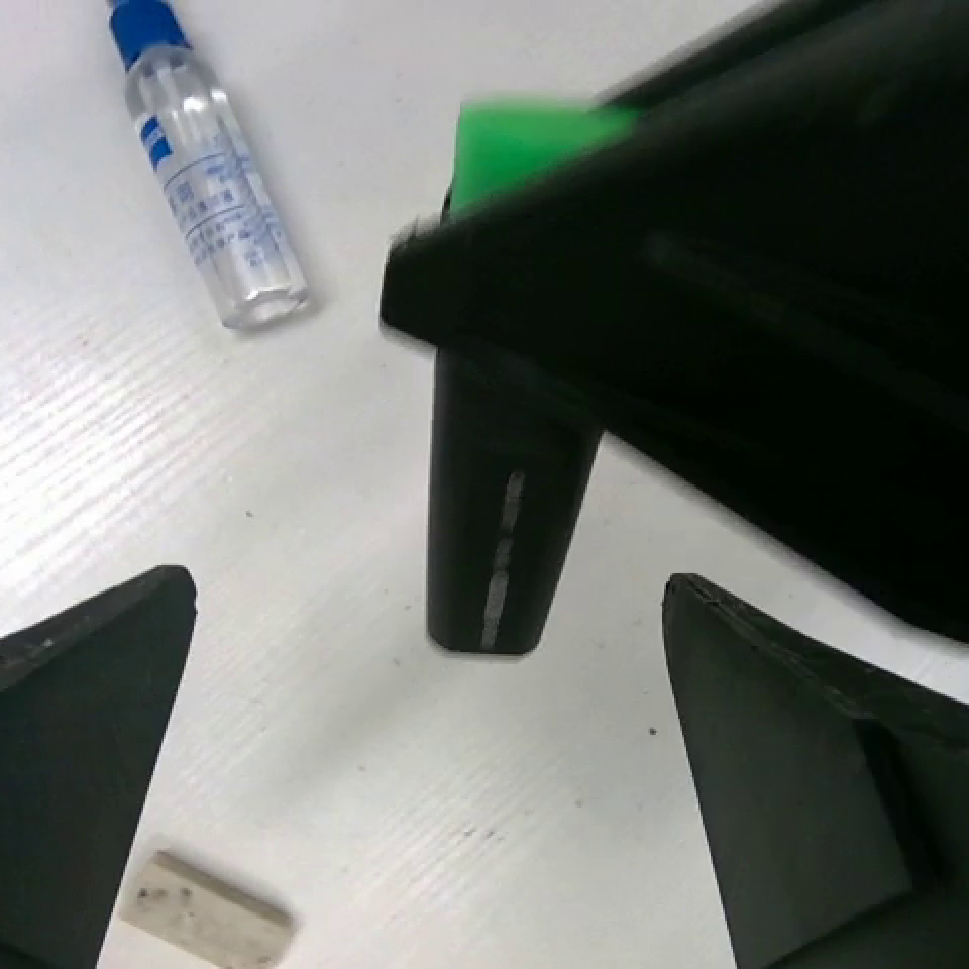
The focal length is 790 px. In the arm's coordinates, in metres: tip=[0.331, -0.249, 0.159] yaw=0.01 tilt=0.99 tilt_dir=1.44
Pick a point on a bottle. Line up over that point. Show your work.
Bottle: pixel (180, 110)
Spot straight below the gripper: (423, 586)
Gap right in the picture ≈ -0.062 m
Gap up in the picture ≈ 0.149 m
Picture right, in the arm's axes = (cos(yaw), sin(yaw)) = (cos(0.01), sin(0.01)) = (1.000, 0.010)
Picture up, in the arm's axes = (-sin(yaw), cos(yaw)) = (-0.010, 1.000)
Move = gap right × picture right + gap up × picture up = -0.062 × (1.000, 0.010) + 0.149 × (-0.010, 1.000) = (-0.063, 0.148) m
Goal = tip + move = (0.331, -0.249) + (-0.063, 0.148) = (0.268, -0.101) m
Distance to move = √((-0.063)² + 0.148²) = 0.161 m
Lined up already (within 0.02 m)? 0.161 ≥ 0.02, so no
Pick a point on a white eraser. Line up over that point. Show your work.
White eraser: pixel (184, 907)
Spot straight below the gripper: (423, 586)
Gap right in the picture ≈ -0.056 m
Gap up in the picture ≈ -0.110 m
Picture right, in the arm's axes = (cos(yaw), sin(yaw)) = (cos(0.01), sin(0.01)) = (1.000, 0.010)
Picture up, in the arm's axes = (-sin(yaw), cos(yaw)) = (-0.010, 1.000)
Move = gap right × picture right + gap up × picture up = -0.056 × (1.000, 0.010) + (-0.110) × (-0.010, 1.000) = (-0.055, -0.111) m
Goal = tip + move = (0.331, -0.249) + (-0.055, -0.111) = (0.276, -0.360) m
Distance to move = √((-0.055)² + (-0.111)²) = 0.124 m
Lined up already (within 0.02 m)? 0.124 ≥ 0.02, so no
